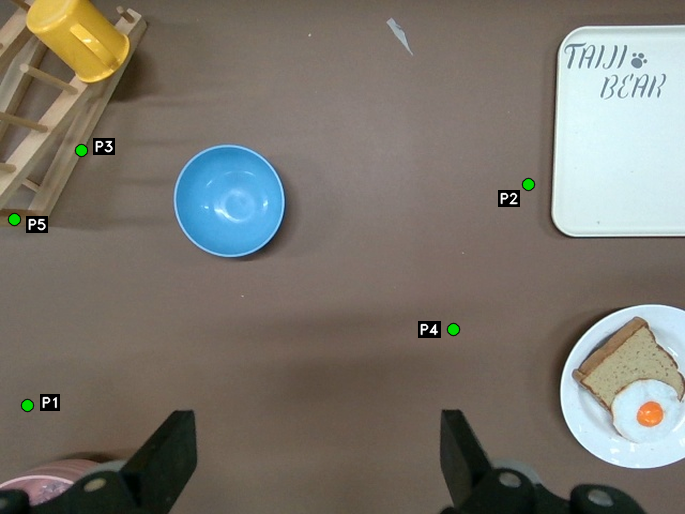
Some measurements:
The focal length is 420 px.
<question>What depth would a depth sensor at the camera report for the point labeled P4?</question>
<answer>I'd say 56.4 cm.</answer>
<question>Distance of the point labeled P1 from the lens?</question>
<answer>Roughly 58.0 cm from the viewpoint.</answer>
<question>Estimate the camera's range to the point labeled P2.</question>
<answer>Around 54.7 cm.</answer>
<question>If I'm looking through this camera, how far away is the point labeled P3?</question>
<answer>It's about 54.2 cm away.</answer>
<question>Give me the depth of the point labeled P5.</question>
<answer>51.1 cm, roughly.</answer>
